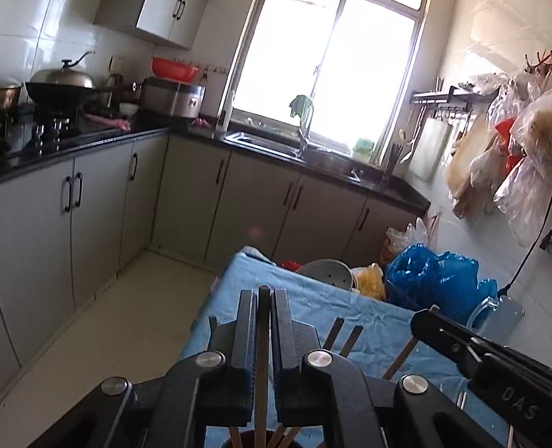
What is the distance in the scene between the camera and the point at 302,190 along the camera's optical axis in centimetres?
155.9

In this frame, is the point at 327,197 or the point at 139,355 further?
the point at 327,197

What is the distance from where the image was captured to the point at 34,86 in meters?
0.776

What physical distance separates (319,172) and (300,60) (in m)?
0.954

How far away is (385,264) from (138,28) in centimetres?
168.8

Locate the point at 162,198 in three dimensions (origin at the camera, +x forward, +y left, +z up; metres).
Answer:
(1.665, 0.647, 0.144)

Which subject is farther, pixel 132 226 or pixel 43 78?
pixel 132 226

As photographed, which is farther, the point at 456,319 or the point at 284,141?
the point at 284,141

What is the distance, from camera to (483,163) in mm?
923

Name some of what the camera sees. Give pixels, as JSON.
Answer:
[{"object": "wooden chopstick", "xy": [262, 365]}]

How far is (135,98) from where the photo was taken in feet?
5.125

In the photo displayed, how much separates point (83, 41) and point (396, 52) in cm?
197.1

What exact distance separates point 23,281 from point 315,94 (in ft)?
6.464

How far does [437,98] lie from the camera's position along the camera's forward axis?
1384 millimetres

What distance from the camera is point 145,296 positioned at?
141.6cm

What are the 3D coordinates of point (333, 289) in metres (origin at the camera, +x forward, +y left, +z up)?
(0.668, -0.129, -0.147)

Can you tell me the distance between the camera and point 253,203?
1.610 metres

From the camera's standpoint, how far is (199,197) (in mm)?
1633
